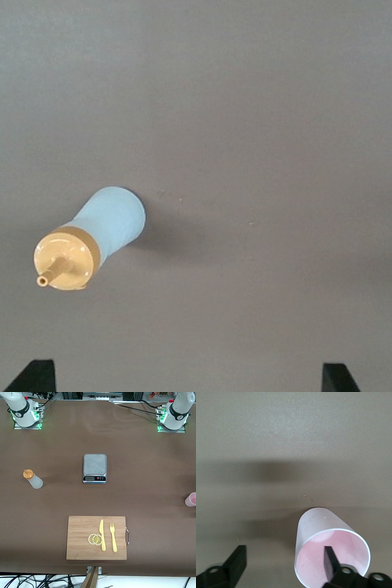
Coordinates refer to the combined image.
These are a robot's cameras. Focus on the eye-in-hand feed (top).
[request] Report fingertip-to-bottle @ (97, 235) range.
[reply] 11 inches.
